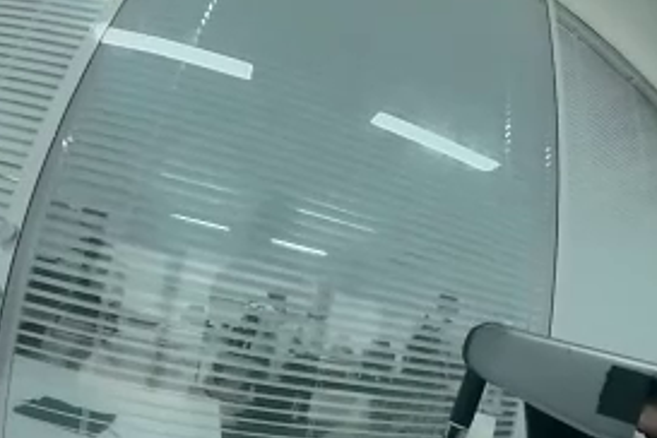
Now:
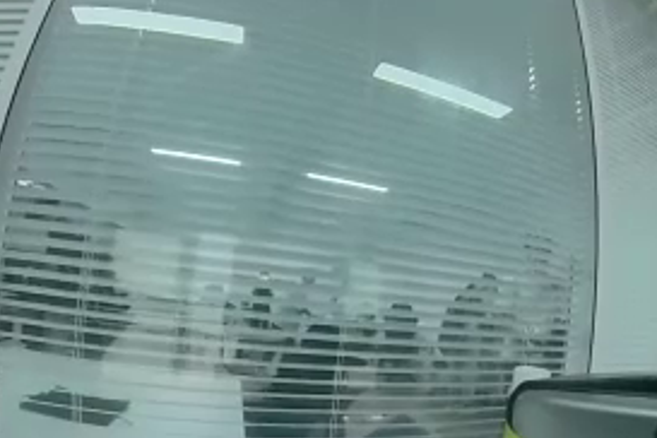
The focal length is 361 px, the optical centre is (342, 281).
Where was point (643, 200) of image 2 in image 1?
[601, 269]
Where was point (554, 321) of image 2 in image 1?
hidden
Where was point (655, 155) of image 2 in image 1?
[618, 227]
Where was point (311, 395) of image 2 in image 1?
[287, 424]
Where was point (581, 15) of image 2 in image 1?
[559, 98]
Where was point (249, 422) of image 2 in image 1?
out of view
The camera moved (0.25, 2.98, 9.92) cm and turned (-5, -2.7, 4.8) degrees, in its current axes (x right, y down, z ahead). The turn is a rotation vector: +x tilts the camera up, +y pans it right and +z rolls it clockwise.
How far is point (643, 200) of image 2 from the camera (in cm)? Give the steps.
Match in image 1: (601, 269)
Lens distortion: too large to triangulate
Depth by eye ≈ 74.6 cm
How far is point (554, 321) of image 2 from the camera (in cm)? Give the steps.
Match in image 1: hidden, so can't triangulate
Depth by eye ≈ 63.4 cm
